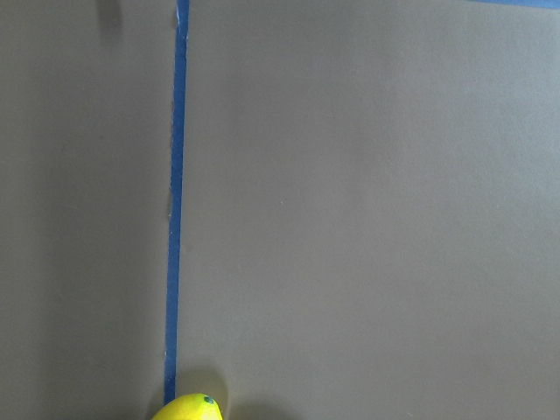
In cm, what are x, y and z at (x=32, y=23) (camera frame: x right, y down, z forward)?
(-19.9, -14.9, 32.2)

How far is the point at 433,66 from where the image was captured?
1.136 feet

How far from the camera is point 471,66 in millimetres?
348

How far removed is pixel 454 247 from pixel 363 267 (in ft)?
0.273

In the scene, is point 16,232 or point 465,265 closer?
point 16,232

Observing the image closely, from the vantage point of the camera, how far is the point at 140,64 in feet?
1.083

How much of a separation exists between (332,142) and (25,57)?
25.8 cm

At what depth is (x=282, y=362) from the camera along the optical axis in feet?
1.164

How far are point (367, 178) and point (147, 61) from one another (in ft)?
0.679

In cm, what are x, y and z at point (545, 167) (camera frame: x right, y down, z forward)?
(23.5, -3.7, 35.9)

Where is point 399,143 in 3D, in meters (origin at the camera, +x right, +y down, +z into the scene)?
(0.102, -0.056, 0.349)

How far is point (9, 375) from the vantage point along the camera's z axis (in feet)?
1.116

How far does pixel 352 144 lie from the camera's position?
1.135 feet

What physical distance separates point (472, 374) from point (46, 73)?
0.449 meters

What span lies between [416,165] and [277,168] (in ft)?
0.394

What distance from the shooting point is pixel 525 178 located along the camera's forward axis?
0.358 meters

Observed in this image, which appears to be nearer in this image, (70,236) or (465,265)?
(70,236)

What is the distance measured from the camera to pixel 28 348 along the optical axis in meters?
0.340

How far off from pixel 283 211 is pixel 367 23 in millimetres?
173

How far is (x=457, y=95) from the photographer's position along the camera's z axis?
1.146ft

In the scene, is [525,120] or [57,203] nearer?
[57,203]
